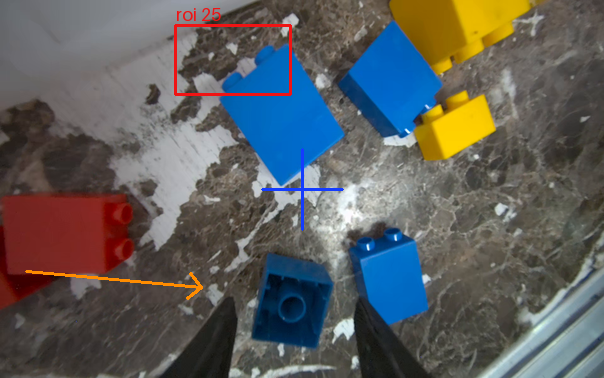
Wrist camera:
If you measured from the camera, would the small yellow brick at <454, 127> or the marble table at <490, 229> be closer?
The small yellow brick
